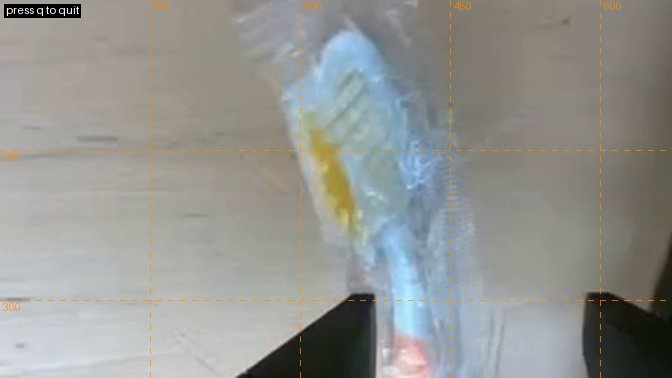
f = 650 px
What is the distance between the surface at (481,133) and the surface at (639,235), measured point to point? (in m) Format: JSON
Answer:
{"answer_m": 0.048}
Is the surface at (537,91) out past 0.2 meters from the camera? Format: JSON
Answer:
{"answer": false}
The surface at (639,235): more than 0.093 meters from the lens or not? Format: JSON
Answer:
{"answer": true}
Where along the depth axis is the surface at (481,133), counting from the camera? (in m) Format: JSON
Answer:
{"answer_m": 0.115}
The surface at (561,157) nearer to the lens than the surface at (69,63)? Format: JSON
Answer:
{"answer": false}
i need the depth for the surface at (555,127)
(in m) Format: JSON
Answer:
{"answer_m": 0.114}
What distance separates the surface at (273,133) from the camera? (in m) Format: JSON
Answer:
{"answer_m": 0.110}
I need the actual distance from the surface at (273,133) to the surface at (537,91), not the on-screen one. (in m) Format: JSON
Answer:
{"answer_m": 0.046}
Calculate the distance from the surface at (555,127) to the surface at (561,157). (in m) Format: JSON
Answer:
{"answer_m": 0.007}
